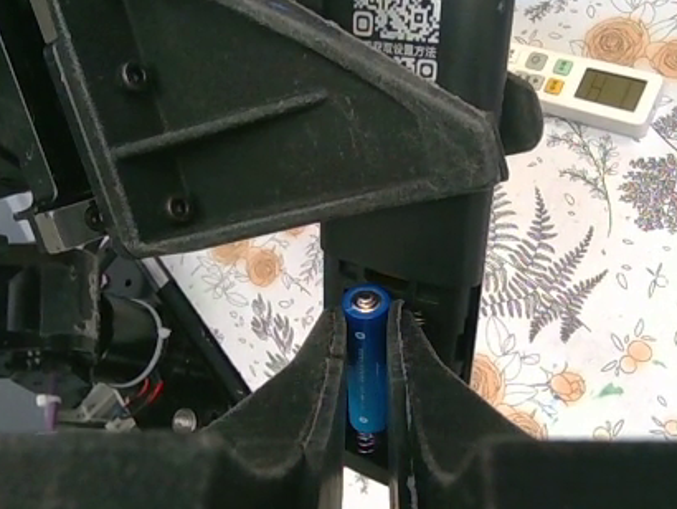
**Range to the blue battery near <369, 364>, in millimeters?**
The depth is 135 mm.

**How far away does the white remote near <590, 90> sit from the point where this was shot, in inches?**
Around 15.1 in.

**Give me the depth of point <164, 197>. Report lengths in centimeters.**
It's about 14.6 cm away.

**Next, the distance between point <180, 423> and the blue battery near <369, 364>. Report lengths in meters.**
Approximately 0.362 m.

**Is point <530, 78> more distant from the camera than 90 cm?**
no

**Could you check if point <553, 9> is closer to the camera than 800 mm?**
yes

